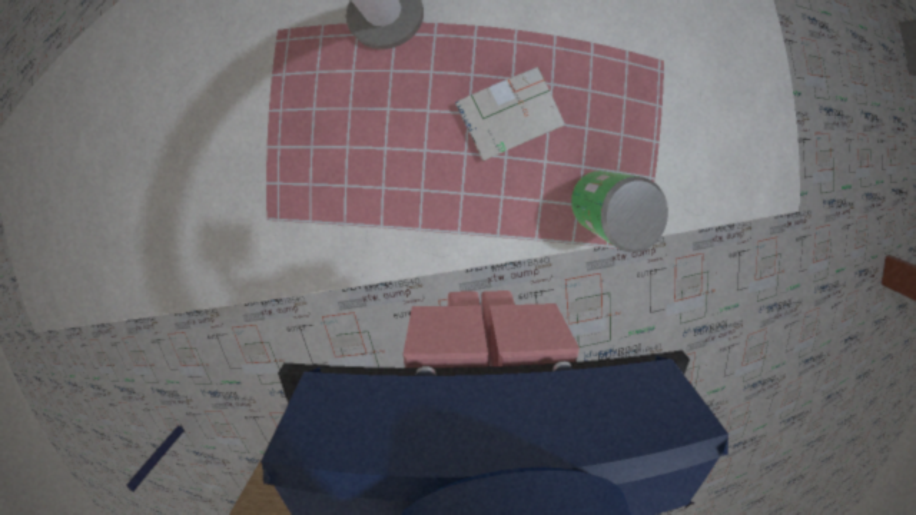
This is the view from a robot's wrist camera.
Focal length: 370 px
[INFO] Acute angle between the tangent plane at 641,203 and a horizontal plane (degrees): 0
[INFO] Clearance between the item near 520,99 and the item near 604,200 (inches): 2.5
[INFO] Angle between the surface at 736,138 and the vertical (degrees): 90
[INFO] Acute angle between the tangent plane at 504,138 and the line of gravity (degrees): 90
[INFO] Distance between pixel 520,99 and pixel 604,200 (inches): 5.9
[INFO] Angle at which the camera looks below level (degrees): 74
